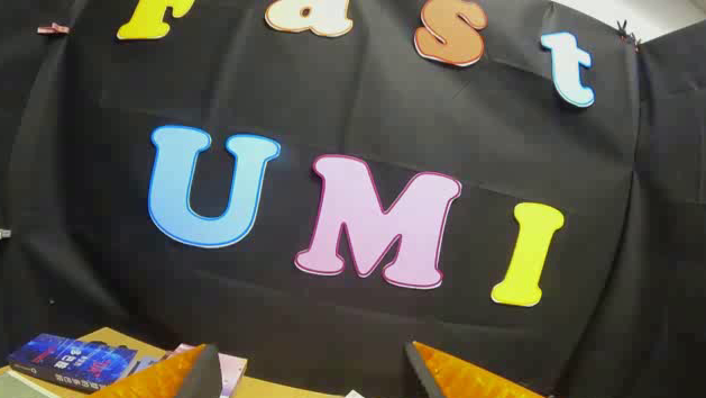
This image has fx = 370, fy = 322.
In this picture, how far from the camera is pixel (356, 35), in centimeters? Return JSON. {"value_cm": 96.4}
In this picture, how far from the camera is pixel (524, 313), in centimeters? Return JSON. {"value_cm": 90.7}
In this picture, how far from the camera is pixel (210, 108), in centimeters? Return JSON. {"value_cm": 93.9}
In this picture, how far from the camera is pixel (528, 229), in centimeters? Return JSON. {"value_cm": 92.8}
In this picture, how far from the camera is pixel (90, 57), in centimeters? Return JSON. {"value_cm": 95.9}
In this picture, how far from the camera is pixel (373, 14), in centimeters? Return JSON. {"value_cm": 97.1}
